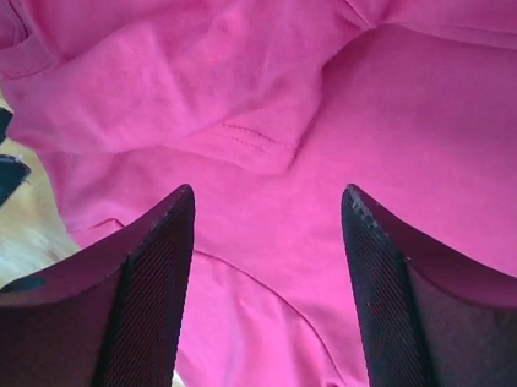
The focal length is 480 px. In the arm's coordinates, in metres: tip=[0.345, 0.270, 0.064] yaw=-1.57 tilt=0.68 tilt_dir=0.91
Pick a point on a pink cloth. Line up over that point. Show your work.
Pink cloth: at (268, 25)
Spot straight below the gripper: (332, 141)
Error right in the image ≈ -0.021 m
Error up in the image ≈ 0.044 m
Image right, in the arm's axes = (cos(yaw), sin(yaw)) = (cos(-1.57), sin(-1.57)) = (0.001, -1.000)
Image up, in the arm's axes = (-sin(yaw), cos(yaw)) = (1.000, 0.001)
Move = error right × image right + error up × image up = -0.021 × (0.001, -1.000) + 0.044 × (1.000, 0.001) = (0.044, 0.021) m
Target = tip + move = (0.345, 0.270) + (0.044, 0.021) = (0.389, 0.291) m
Length of the move = √(0.044² + 0.021²) = 0.049 m
Lined up before the move (within 0.02 m)? 0.049 ≥ 0.02, so no
